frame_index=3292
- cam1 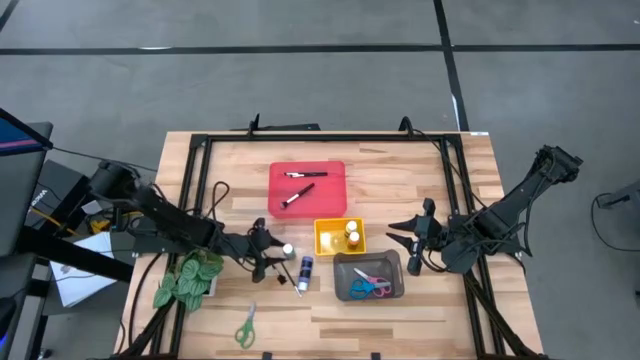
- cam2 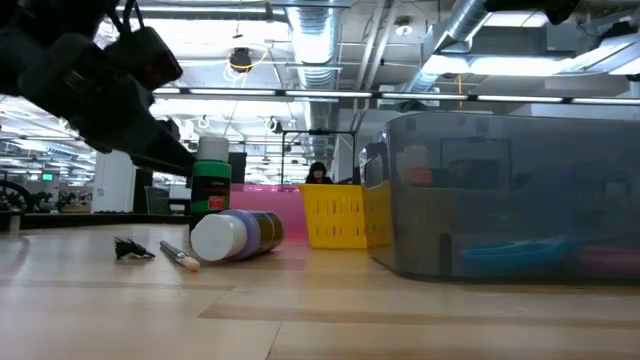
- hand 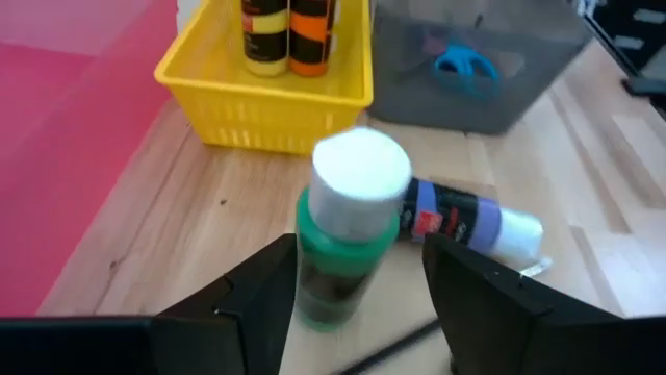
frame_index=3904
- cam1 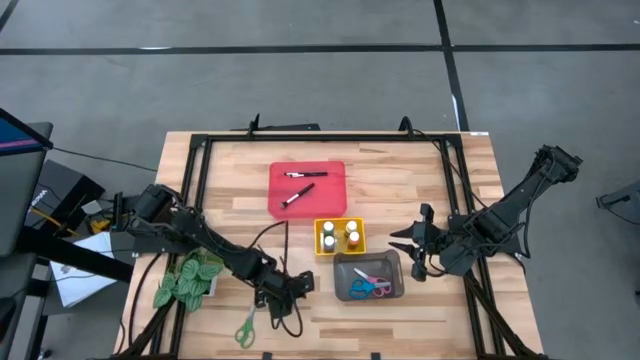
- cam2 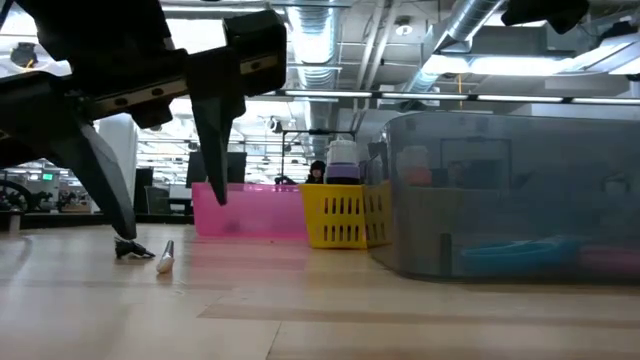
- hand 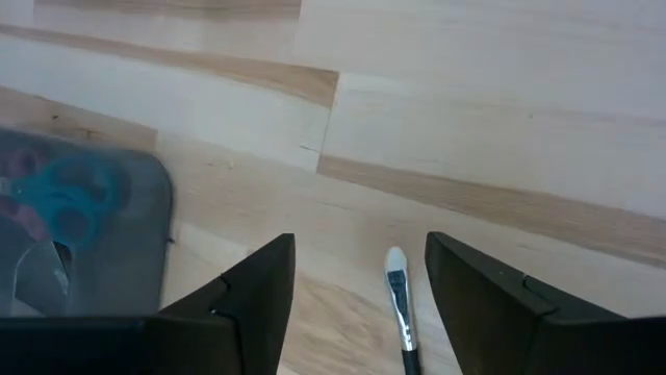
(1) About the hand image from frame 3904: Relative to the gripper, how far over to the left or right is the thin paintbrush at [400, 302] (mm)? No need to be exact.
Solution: Approximately 15 millimetres to the right.
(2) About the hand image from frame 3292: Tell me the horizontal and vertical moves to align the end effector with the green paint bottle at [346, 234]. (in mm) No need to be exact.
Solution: I'd say 7 millimetres to the left and 11 millimetres up.
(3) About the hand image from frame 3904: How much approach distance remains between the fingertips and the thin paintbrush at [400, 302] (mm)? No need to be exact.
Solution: 13 millimetres along the approach axis.
